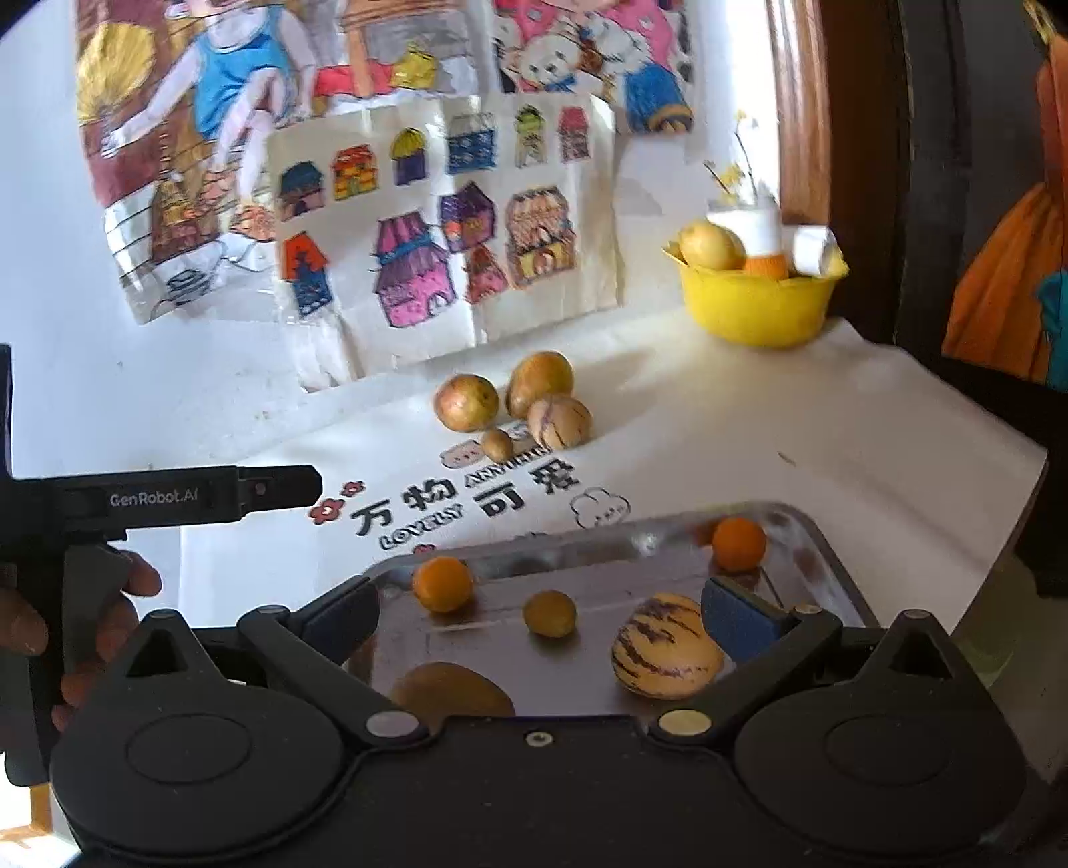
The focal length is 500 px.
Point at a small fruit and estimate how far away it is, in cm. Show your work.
Location: (465, 405)
Edge pixels: (433, 403), (498, 403)
Size in the image = 498 - 433 = 65 px
Real size ≈ 5.7 cm
Distance from the camera = focal length * real size / size in the image = 500 * 5.7 / 65 = 43.8 cm
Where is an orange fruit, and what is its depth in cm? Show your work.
Location: (442, 585)
Edge pixels: (416, 597), (469, 571)
Size in the image = sqrt((469 - 416)^2 + (597 - 571)^2) = 59 px
Real size ≈ 3.6 cm
Distance from the camera = focal length * real size / size in the image = 500 * 3.6 / 59 = 30.5 cm
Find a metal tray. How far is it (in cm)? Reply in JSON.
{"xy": [609, 567], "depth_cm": 30.9}
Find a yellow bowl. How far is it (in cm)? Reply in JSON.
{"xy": [743, 308], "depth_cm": 46.5}
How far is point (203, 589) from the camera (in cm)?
32.6
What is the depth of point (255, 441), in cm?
46.2
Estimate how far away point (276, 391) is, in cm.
45.0
